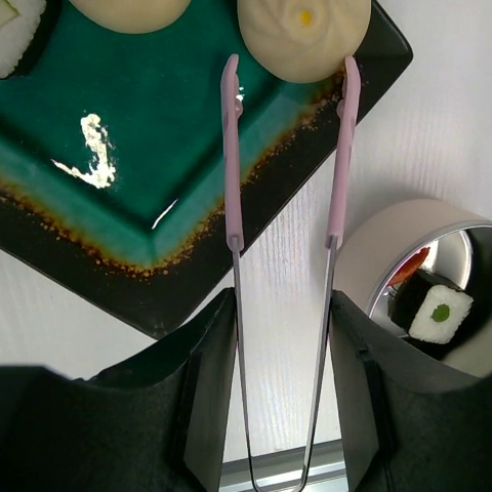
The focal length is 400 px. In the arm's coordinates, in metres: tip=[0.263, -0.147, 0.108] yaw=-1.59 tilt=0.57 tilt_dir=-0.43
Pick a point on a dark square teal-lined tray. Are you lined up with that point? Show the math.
Dark square teal-lined tray: pixel (128, 235)
Spot straight below the gripper: (252, 239)
Error right in the image ≈ -0.065 m
Error up in the image ≈ 0.002 m
Image right, in the arm's axes = (cos(yaw), sin(yaw)) = (cos(-1.59), sin(-1.59)) = (-0.019, -1.000)
Image up, in the arm's axes = (-sin(yaw), cos(yaw)) = (1.000, -0.019)
Move = error right * image right + error up * image up = -0.065 * (-0.019, -1.000) + 0.002 * (1.000, -0.019) = (0.003, 0.065) m
New position = tip + move = (0.263, -0.147) + (0.003, 0.065) = (0.266, -0.082) m
Length of the move = sqrt(0.003^2 + 0.065^2) = 0.065 m
Lined up (within 0.02 m)? 0.065 >= 0.02, so no
